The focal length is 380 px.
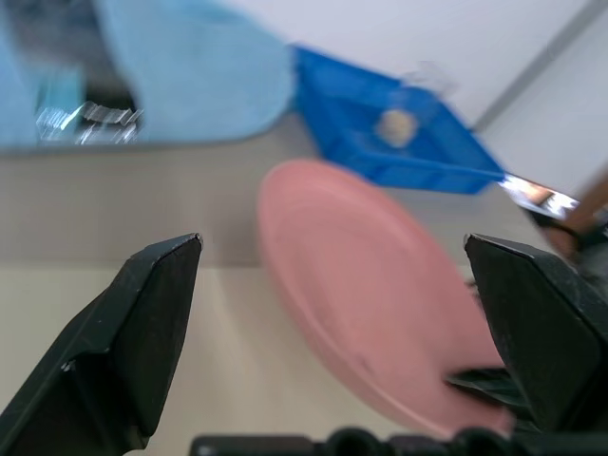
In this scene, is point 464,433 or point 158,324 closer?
point 464,433

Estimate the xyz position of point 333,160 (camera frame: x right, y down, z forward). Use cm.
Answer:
(3.6, -8.5, 45.9)

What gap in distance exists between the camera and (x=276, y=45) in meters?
0.474

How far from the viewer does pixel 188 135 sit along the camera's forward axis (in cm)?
37.3

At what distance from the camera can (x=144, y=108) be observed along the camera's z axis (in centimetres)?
35.0

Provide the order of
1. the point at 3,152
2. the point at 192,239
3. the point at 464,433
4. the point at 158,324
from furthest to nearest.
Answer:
1. the point at 3,152
2. the point at 192,239
3. the point at 158,324
4. the point at 464,433

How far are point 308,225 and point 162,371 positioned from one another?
24.8 cm

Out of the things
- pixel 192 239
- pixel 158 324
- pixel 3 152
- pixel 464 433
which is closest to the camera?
pixel 464 433

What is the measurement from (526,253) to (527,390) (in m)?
0.028

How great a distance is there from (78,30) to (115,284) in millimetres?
407

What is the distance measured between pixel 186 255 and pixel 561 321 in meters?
0.078

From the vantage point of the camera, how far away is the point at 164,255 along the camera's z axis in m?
0.079

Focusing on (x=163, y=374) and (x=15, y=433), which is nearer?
(x=15, y=433)

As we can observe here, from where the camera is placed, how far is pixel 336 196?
0.357 m

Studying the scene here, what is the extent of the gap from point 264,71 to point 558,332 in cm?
45.4

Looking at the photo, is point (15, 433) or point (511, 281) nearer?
point (15, 433)

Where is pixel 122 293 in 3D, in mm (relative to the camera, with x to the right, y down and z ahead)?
(-33, 11, 67)

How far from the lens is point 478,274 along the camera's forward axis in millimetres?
96

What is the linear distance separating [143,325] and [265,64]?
1.485 ft

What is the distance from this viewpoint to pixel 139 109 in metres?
0.347

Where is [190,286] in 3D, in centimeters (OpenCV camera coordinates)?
(-2.8, 1.4, 9.2)

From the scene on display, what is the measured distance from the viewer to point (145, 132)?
1.134ft

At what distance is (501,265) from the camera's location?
0.281 feet
